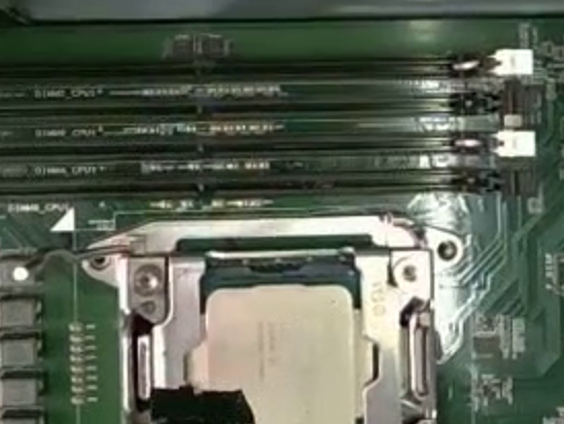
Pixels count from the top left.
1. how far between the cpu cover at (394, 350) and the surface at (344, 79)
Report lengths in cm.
7.3cm
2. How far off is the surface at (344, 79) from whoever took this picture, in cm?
Around 22.2cm.
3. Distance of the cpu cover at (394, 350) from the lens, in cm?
The depth is 22.7cm.
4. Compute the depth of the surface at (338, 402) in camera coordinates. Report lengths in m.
Close to 0.224m.
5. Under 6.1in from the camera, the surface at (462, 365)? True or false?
False.
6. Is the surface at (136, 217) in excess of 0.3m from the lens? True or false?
False.
